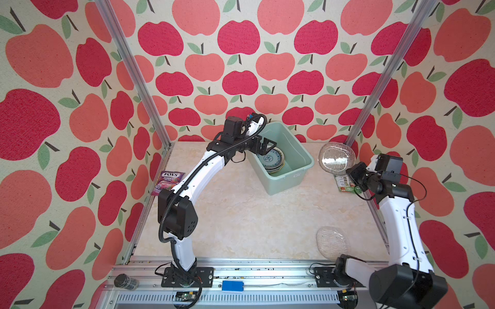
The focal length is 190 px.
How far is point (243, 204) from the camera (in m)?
0.967
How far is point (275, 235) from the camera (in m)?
0.867
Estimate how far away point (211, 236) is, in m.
0.868
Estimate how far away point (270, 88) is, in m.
1.004
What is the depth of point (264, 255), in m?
0.810
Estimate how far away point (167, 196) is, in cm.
48.6
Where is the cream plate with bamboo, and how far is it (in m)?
(280, 168), 1.073 m
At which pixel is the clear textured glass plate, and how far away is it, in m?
(322, 238), 0.854 m
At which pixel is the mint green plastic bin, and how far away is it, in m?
(298, 159), 0.987 m
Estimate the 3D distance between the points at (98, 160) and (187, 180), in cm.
42.7
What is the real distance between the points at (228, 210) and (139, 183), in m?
0.455
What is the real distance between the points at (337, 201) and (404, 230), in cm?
56.1
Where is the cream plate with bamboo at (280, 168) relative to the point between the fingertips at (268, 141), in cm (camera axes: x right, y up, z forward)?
9.6, -12.5, 27.3
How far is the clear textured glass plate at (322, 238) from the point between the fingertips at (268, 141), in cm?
50.3
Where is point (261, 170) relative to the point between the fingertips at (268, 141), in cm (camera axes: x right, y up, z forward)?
-2.3, -12.5, 6.8
